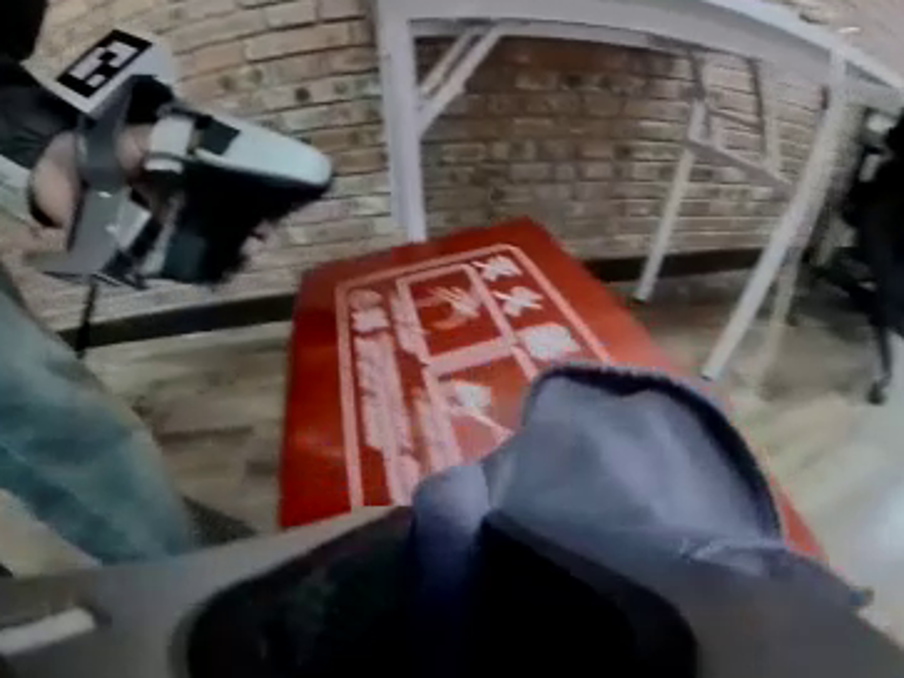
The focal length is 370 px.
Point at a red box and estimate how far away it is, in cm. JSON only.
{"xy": [402, 337], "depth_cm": 20.3}
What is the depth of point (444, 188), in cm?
94.7
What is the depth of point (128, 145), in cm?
15.7
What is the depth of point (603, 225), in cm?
109.2
